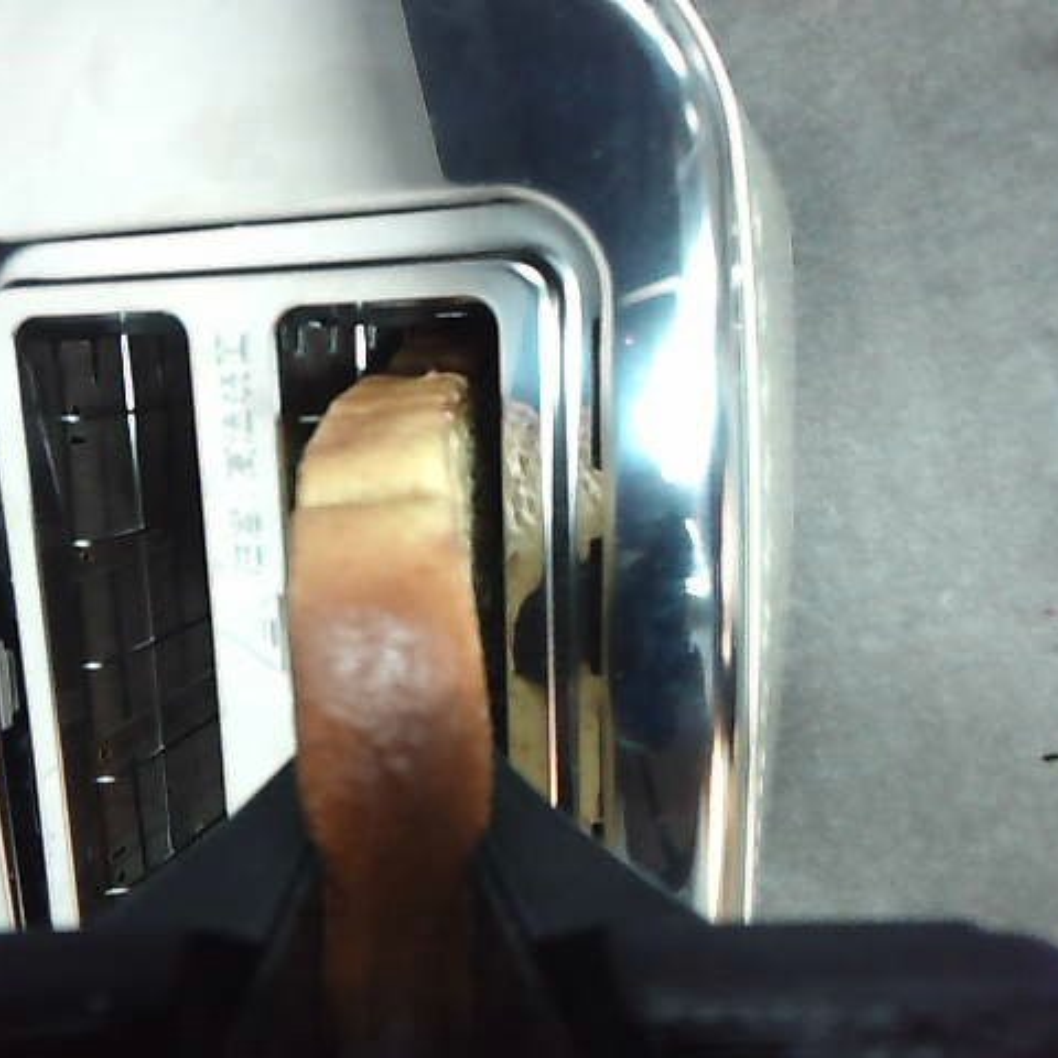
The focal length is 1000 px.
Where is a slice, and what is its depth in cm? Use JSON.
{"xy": [384, 660], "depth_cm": 8.5}
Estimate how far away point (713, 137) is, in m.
0.127
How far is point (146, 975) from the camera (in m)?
0.055
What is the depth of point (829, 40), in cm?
27.0
